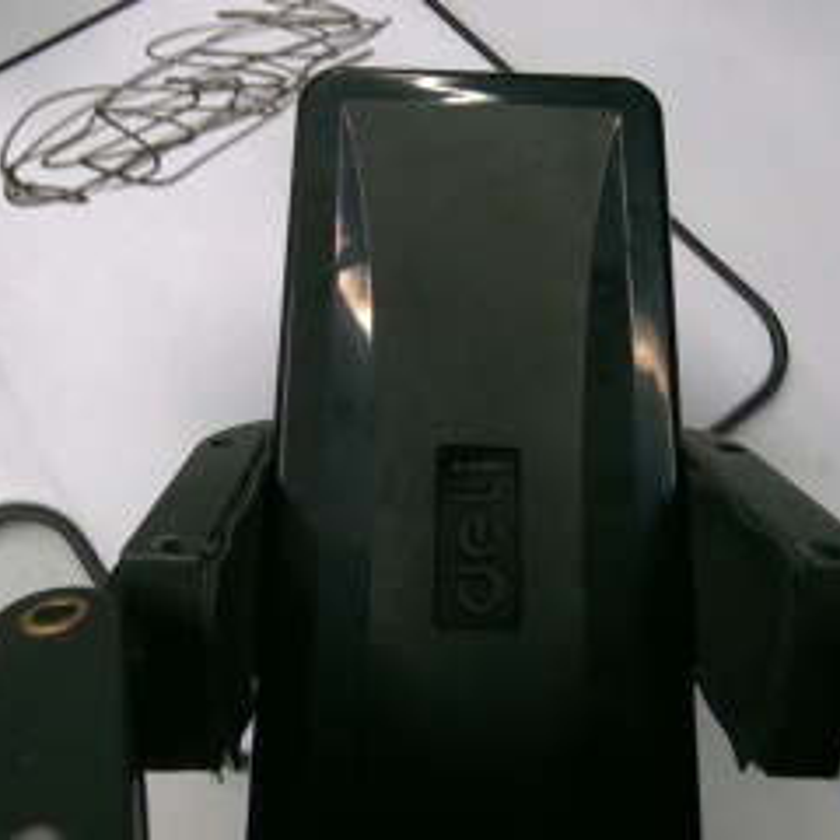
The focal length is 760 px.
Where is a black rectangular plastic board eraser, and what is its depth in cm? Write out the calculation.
Pixel: (477, 586)
Edges: (278, 455), (673, 455)
Size in the image = 673 - 278 = 395 px
Real size: about 4.1 cm
Depth = focal length * real size / size in the image = 760 * 4.1 / 395 = 7.9 cm
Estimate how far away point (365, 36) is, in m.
0.219
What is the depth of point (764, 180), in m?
0.199
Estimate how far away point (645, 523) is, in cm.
7.8
